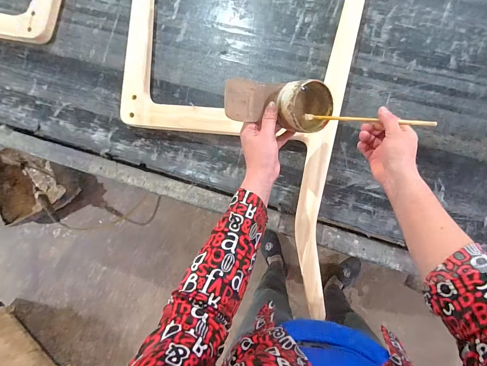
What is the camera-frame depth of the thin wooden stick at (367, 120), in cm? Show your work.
Edge pixels: (305, 117), (437, 124)
True size parallel to the image plane ≈ 20.9 cm
Size in the image = sqrt((437 - 305)^2 + (124 - 117)^2) = 132 px
Focal length ≈ 280 px
Depth = focal length * true size / size in the image = 280 * 20.9 / 132 = 44.3 cm
